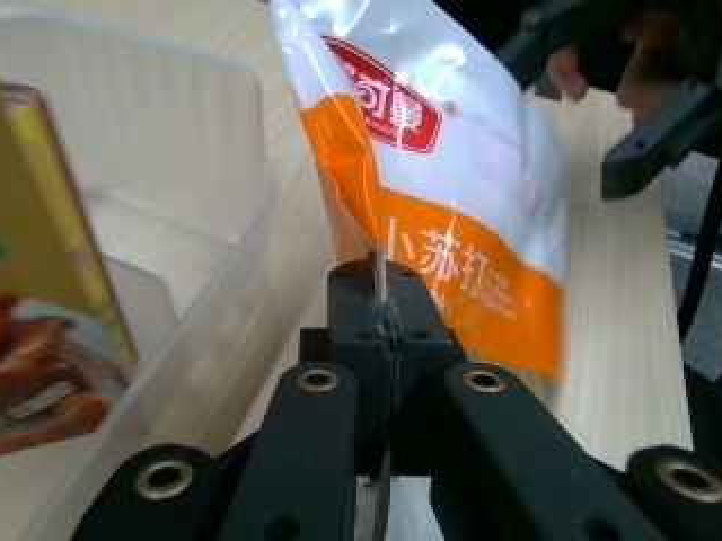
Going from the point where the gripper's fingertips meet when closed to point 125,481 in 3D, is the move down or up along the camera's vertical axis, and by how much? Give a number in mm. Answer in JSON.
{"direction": "down", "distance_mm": 17}

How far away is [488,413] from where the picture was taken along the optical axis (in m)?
0.066

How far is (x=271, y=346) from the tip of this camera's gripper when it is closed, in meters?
0.116

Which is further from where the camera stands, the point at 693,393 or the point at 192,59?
the point at 693,393

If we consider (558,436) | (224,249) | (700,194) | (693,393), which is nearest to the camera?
(558,436)

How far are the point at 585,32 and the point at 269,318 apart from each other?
185mm

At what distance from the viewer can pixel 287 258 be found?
0.836ft

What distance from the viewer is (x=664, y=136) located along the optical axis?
0.538ft

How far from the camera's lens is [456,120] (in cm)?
15.8

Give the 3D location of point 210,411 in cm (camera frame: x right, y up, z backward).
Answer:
(-6.1, -5.7, -19.5)

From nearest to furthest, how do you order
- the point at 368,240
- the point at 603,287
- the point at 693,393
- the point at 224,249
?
1. the point at 368,240
2. the point at 224,249
3. the point at 603,287
4. the point at 693,393

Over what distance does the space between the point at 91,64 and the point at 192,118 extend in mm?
53

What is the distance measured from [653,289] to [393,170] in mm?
210

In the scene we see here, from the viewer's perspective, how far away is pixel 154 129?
22.9cm

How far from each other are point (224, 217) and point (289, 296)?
2.21 inches

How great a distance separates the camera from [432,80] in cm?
15.2

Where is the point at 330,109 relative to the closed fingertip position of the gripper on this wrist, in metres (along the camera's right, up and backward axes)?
(-0.008, 0.043, 0.008)

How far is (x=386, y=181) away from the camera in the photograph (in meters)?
0.135

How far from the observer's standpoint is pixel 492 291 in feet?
0.563

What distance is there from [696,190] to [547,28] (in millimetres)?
1447

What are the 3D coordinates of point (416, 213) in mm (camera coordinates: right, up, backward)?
(16, 17, -142)

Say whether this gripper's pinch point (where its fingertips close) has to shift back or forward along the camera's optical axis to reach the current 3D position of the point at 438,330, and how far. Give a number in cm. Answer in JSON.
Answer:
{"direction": "back", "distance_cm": 2.9}

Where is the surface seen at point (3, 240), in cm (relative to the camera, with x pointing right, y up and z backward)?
(-8.2, 0.7, -10.6)

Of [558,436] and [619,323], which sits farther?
[619,323]

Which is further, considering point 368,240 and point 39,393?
point 39,393

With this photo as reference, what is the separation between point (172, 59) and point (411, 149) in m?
0.126

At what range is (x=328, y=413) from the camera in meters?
0.065
